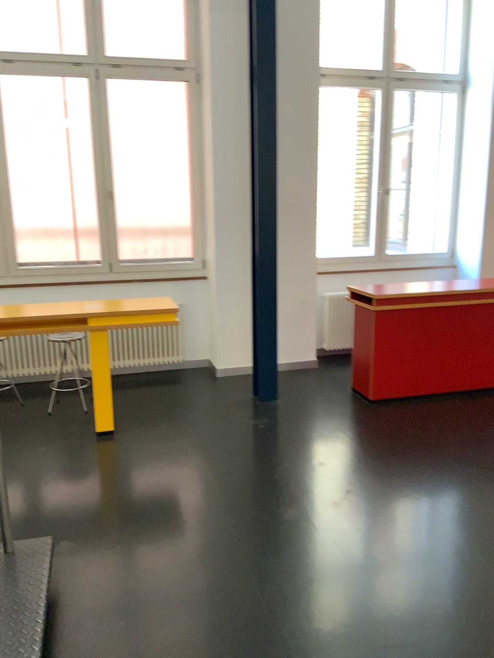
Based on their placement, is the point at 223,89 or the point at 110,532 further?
the point at 223,89

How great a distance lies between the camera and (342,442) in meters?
3.67

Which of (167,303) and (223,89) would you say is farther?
(223,89)

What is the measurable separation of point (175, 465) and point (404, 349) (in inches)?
83.4

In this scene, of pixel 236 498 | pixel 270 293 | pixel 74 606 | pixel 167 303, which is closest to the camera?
pixel 74 606

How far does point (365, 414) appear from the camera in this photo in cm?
415

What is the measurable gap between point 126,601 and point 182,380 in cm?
283

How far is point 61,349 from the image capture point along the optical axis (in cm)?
427

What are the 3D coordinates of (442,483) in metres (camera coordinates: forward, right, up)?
(3.11, 1.12, -0.92)

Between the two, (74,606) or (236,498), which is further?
(236,498)

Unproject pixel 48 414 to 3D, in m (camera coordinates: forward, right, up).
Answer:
(4.17, -1.50, -0.70)

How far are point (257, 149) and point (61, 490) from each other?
274 centimetres

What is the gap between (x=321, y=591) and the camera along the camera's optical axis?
2268 mm

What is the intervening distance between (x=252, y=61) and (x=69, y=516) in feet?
11.2

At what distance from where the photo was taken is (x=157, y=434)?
381 centimetres

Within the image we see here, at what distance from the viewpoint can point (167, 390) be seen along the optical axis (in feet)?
15.5

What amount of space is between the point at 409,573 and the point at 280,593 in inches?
22.6

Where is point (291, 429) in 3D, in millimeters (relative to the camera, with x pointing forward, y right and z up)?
(3883, 317, -763)

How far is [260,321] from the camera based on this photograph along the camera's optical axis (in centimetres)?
437

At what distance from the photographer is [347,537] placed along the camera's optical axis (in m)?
2.63

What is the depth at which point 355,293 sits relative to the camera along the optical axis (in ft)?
15.1

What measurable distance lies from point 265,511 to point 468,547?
3.23 ft

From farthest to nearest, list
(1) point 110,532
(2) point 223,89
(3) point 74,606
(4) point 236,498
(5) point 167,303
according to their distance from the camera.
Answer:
(2) point 223,89
(5) point 167,303
(4) point 236,498
(1) point 110,532
(3) point 74,606
